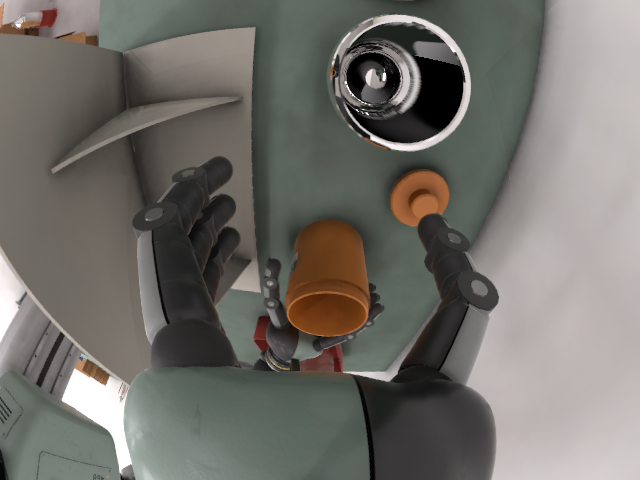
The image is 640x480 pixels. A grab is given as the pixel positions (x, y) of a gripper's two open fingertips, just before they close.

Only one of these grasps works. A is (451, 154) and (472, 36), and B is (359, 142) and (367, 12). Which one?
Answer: B

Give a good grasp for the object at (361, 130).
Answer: [[364, 116], [371, 38]]

